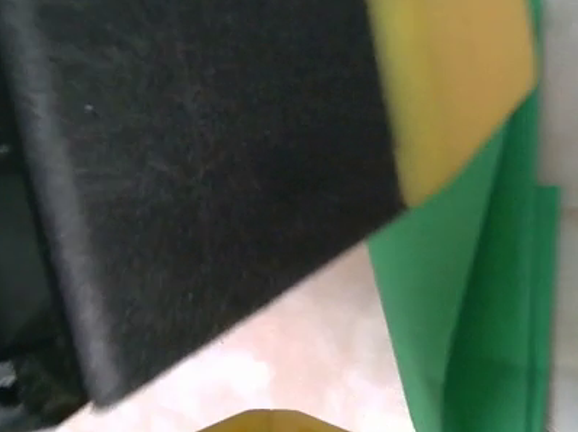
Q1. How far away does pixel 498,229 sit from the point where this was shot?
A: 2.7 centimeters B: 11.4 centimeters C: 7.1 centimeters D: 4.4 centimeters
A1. B

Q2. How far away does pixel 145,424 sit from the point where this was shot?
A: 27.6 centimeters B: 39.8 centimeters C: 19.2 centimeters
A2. C

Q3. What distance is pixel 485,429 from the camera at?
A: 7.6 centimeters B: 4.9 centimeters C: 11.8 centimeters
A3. C

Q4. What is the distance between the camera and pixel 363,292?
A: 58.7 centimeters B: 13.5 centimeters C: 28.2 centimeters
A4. B

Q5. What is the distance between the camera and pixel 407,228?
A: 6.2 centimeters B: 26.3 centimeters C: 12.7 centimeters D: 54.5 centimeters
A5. C

